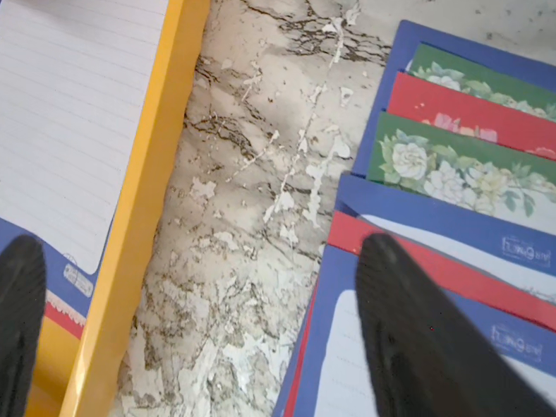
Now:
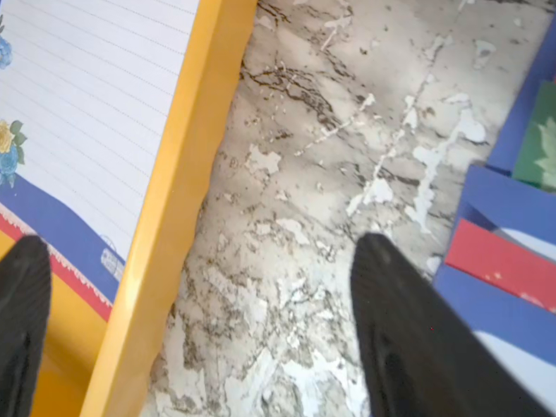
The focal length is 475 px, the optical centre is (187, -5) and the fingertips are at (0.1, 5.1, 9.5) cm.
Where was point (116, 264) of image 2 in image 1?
[86, 283]
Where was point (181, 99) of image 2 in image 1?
[139, 141]
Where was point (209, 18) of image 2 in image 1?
[159, 79]
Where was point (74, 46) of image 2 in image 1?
[45, 102]
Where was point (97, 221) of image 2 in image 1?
[66, 246]
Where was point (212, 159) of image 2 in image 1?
[164, 192]
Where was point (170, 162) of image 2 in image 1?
[131, 191]
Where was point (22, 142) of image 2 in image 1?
out of view
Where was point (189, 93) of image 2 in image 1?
[145, 137]
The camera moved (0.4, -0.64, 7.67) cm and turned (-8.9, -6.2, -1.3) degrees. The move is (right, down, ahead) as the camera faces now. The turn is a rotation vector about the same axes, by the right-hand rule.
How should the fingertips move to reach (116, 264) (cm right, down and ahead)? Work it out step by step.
In image 1: (86, 283)
Lens distortion: small
With the camera's turn undone = (86, 283) rotated by (8.9, 6.2, 1.3) degrees = (139, 185)
Shift in y = 185 - 264 = -79 px
Pixels from centre = 185 - (-5) = 190 px
Depth = (focal length · move down - pixels from centre · move ahead) / shift = (475 · (-0.64) - 190 · 7.67) / (-79) = (-304 - 1457.3) / (-79) = -1761.3 / (-79) = 22.3 cm
Right of the camera ≈ -3.4 cm
Down from the camera ≈ 11.8 cm
From the fingertips = (right, down, depth) - fingertips = (-3.4, 11.8, 22.3) - (0.1, 5.1, 9.5) = (-3.5, 6.7, 12.8) cm
Between the fingers? no
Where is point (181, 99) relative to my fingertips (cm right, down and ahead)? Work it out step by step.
In image 1: (139, 141)
Lens distortion: small, but non-square pixels can throw off triangulation
Depth by eye ≈ 15.0 cm
Right of the camera ≈ -0.2 cm
Down from the camera ≈ 3.0 cm
From the fingertips = (right, down, depth) - fingertips = (-0.2, 3.0, 15.0) - (0.1, 5.1, 9.5) = (-0.3, -2.1, 5.5) cm
Between the fingers? no
